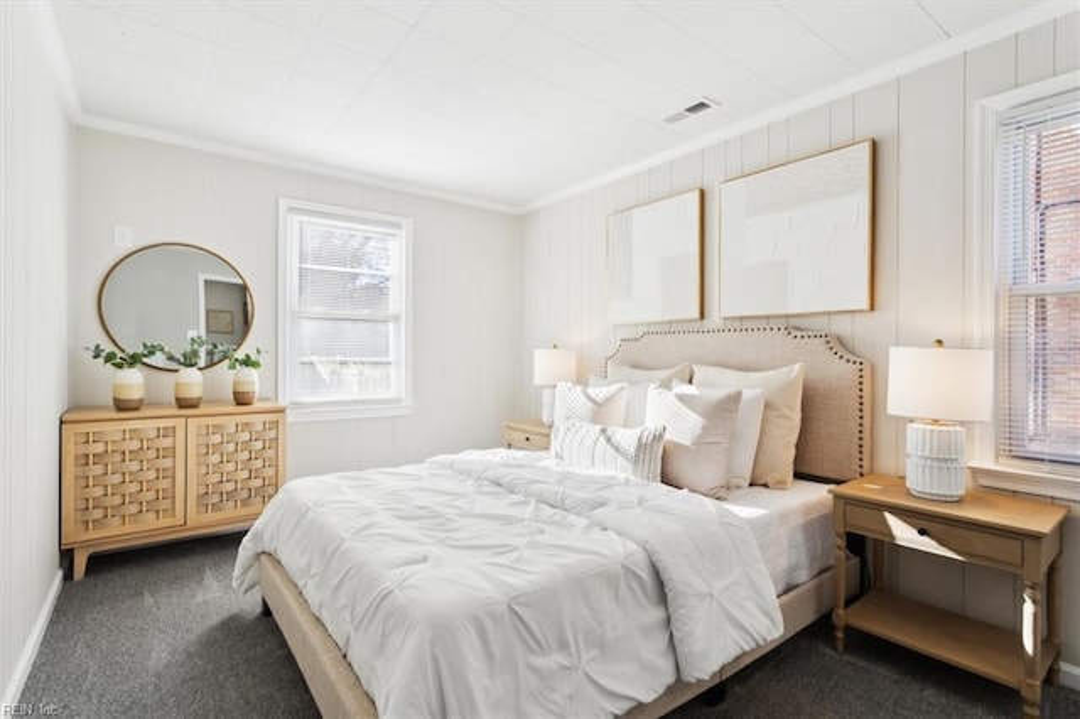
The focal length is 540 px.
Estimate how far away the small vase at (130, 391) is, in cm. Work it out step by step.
Opposite edges: (128, 367), (128, 410)
Actual size ≈ 23.9 cm
Size in the image = 410 - 367 = 43 px
Distance = focal length * actual size / size in the image = 540 * 23.9 / 43 = 300.1 cm
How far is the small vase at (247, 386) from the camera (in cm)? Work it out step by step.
Opposite edges: (245, 367), (245, 405)
Actual size ≈ 24.4 cm
Size in the image = 405 - 367 = 38 px
Distance = focal length * actual size / size in the image = 540 * 24.4 / 38 = 346.7 cm
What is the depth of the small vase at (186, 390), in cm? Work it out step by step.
Opposite edges: (188, 367), (188, 408)
Actual size ≈ 24.3 cm
Size in the image = 408 - 367 = 41 px
Distance = focal length * actual size / size in the image = 540 * 24.3 / 41 = 320.0 cm
